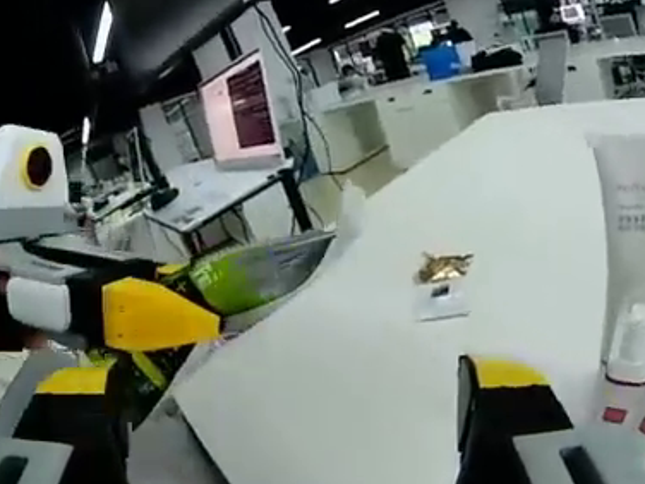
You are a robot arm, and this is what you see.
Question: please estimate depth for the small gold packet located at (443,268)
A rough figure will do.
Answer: About 17 inches from the camera.

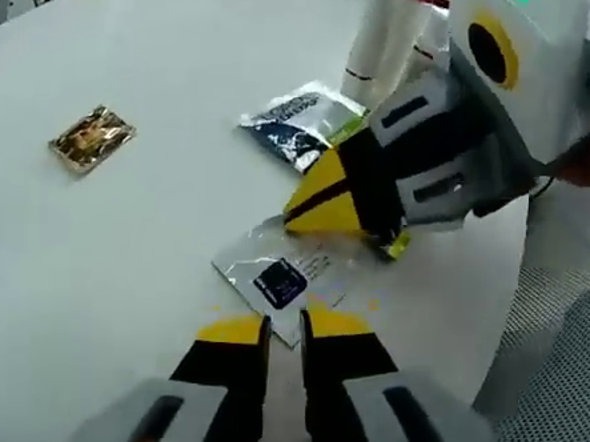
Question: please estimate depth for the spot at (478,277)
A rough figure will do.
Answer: About 7 inches from the camera.

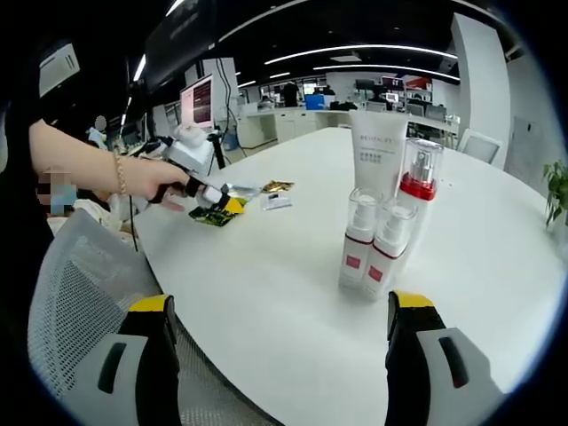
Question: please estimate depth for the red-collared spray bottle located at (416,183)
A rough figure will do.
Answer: About 6 inches from the camera.

